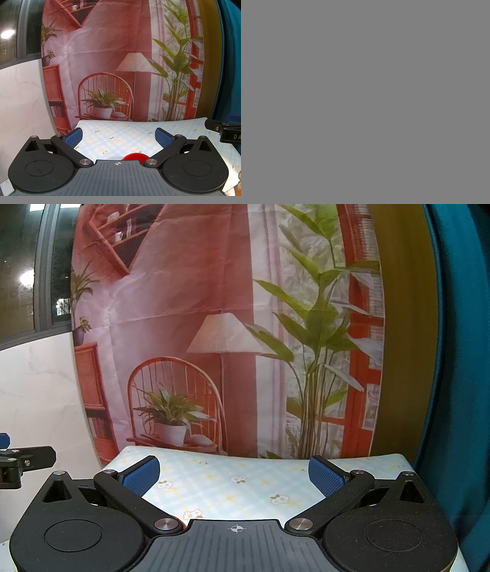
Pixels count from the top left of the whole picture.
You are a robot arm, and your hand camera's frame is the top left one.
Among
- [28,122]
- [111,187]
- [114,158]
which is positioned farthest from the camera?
[28,122]

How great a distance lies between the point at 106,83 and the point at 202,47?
700 mm

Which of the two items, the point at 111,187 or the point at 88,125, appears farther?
the point at 88,125

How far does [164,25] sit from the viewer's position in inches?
20.44

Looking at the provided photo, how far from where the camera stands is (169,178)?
42mm

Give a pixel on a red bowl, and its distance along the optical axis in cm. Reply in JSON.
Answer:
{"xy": [134, 156], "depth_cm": 37.9}

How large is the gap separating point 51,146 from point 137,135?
58.1 cm

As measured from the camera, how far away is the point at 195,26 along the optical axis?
477 mm

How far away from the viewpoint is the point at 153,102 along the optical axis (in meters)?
0.727

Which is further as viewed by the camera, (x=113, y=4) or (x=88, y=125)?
(x=88, y=125)

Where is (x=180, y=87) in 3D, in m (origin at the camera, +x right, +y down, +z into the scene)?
(0.403, -0.084, 0.650)

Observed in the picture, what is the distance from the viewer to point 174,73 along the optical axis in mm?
628

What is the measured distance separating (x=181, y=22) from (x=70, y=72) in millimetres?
813

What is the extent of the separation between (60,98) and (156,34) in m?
0.832

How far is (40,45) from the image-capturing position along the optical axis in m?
0.787

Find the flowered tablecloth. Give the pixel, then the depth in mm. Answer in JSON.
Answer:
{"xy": [120, 135], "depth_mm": 626}

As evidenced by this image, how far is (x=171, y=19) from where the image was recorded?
0.496 meters

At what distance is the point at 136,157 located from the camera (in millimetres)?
378

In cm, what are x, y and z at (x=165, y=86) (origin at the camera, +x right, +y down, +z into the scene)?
(29.6, -8.5, 67.0)
